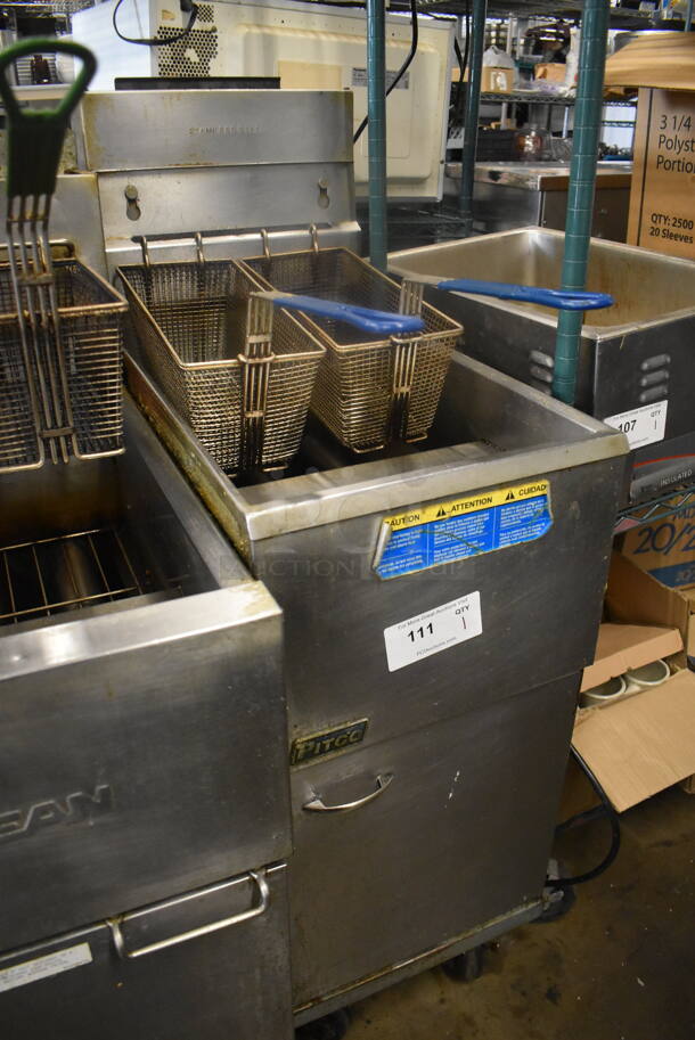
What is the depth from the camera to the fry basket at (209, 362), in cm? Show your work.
Opposite edges: (125, 265), (281, 468)
Physical size across the view: about 33.4 cm
Size in the image = sqrt((281 - 125)^2 + (468 - 265)^2) = 256 px
Focal length: about 780 px
Distance from the camera = focal length * physical size / size in the image = 780 * 33.4 / 256 = 101.8 cm
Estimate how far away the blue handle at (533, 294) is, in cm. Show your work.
Opposite edges: (431, 286), (612, 304)
Physical size across the view: about 16.3 cm
Size in the image = sqrt((612 - 431)^2 + (304 - 286)^2) = 182 px
Distance from the camera = focal length * physical size / size in the image = 780 * 16.3 / 182 = 69.9 cm
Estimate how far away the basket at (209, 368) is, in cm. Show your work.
Opposite edges: (126, 265), (282, 467)
Physical size across the view: about 33.3 cm
Size in the image = sqrt((282 - 126)^2 + (467 - 265)^2) = 255 px
Distance from the camera = focal length * physical size / size in the image = 780 * 33.3 / 255 = 101.9 cm
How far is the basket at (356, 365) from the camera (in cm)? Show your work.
Opposite edges: (242, 261), (427, 435)
Physical size across the view: about 34.7 cm
Size in the image = sqrt((427 - 242)^2 + (435 - 261)^2) = 254 px
Distance from the camera = focal length * physical size / size in the image = 780 * 34.7 / 254 = 106.6 cm
